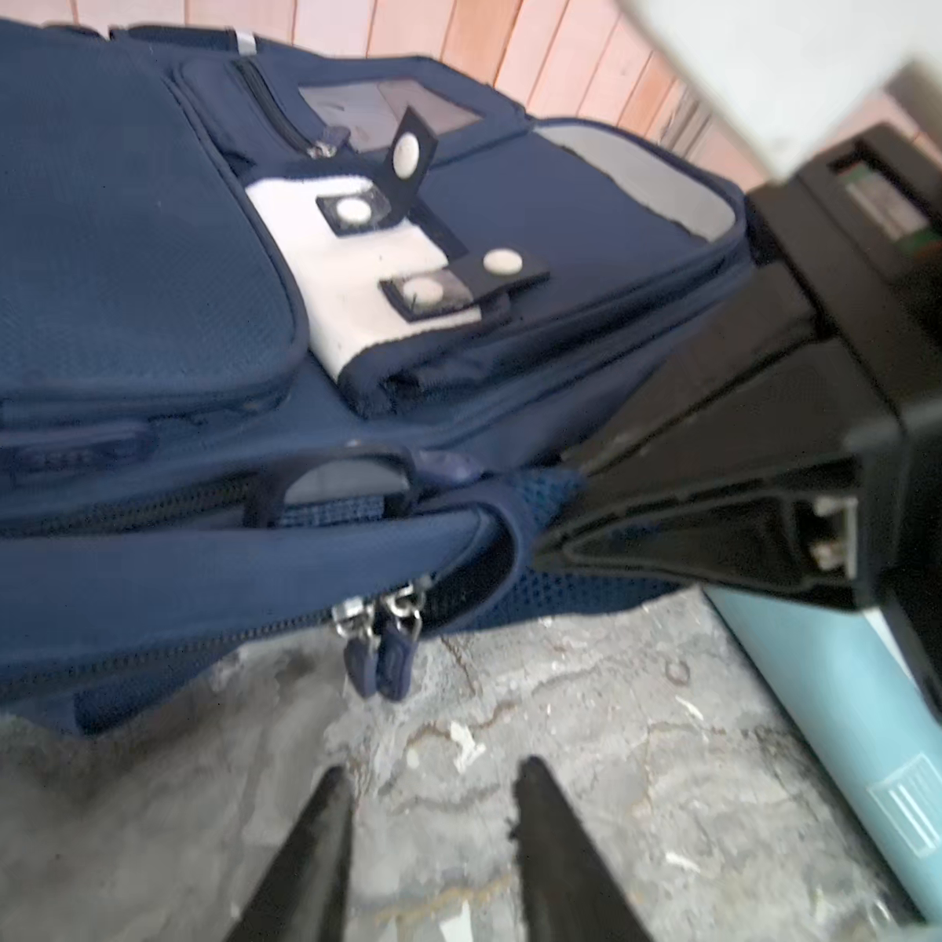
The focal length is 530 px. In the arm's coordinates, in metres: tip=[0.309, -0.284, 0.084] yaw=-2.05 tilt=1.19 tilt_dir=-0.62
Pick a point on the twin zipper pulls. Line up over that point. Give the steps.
Twin zipper pulls: at (381, 644)
Where the gripper would land: (343, 851)
Offset right in the image: about -0.007 m (measured in the arm's xy plane; from this camera angle, the point appears right of the landing spot)
Offset up in the image: about 0.030 m
Image right, in the arm's axes = (cos(yaw), sin(yaw)) = (cos(-2.05), sin(-2.05)) = (-0.461, -0.887)
Image up, in the arm's axes = (-sin(yaw), cos(yaw)) = (0.887, -0.461)
Move = offset right * image right + offset up * image up = -0.007 * (-0.461, -0.887) + 0.030 * (0.887, -0.461) = (0.030, -0.008) m
Goal = tip + move = (0.309, -0.284) + (0.030, -0.008) = (0.339, -0.292) m
Distance to move = sqrt(0.030^2 + (-0.008)^2) = 0.031 m
Already lined up (within 0.02 m)? 0.031 >= 0.02, so no
